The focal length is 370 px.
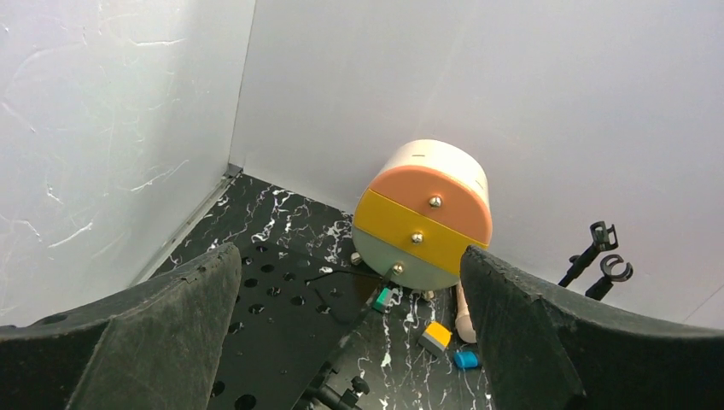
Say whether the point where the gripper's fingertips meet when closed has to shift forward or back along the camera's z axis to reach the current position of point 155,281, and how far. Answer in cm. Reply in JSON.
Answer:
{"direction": "back", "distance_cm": 4.6}

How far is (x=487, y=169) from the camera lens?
803 mm

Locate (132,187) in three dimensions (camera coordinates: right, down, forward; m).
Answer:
(-0.288, -0.027, 0.475)

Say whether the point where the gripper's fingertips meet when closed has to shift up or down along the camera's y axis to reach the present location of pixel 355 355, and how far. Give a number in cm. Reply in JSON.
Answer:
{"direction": "down", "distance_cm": 20.6}

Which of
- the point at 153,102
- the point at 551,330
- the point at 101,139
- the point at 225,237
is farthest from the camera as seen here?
the point at 225,237

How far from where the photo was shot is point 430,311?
692 millimetres

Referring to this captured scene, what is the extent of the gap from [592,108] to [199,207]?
2.597 feet

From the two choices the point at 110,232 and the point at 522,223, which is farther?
the point at 522,223

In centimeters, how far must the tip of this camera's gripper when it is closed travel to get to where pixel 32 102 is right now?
30.5

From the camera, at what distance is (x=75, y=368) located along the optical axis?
0.202ft

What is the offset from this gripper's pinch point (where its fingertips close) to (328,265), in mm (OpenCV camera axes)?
(-48, 87, 537)

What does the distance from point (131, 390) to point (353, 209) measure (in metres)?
0.80

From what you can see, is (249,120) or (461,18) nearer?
(461,18)

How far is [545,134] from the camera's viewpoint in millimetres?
752

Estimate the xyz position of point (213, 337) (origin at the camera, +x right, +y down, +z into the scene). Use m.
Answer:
(-0.047, 0.042, 0.121)

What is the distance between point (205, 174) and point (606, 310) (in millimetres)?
745

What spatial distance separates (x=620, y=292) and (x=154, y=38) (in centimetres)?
109.2

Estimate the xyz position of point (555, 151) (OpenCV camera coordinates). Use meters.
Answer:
(0.418, -0.119, 0.765)

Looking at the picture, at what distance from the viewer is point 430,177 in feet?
1.86

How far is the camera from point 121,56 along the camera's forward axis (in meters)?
0.37

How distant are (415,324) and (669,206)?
0.63 metres

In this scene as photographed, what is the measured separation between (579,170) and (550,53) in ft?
0.84

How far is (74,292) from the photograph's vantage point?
1.387 ft

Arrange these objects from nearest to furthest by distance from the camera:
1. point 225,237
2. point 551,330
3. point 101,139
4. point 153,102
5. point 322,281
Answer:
1. point 551,330
2. point 101,139
3. point 153,102
4. point 322,281
5. point 225,237

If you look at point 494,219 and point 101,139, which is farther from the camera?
point 494,219

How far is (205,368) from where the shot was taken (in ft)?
0.38

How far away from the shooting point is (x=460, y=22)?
0.68 metres
